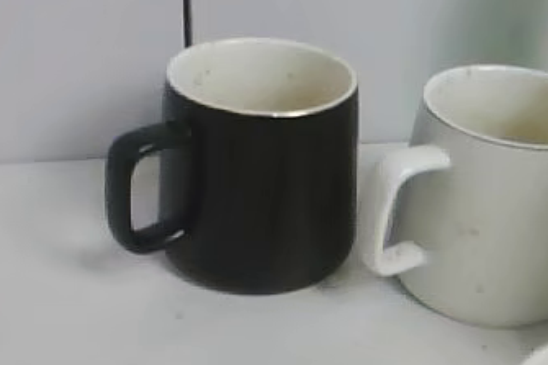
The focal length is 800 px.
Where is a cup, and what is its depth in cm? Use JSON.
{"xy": [256, 139], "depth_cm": 31.3}
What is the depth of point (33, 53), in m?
0.399
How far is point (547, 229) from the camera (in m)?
0.323
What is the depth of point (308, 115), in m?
0.316
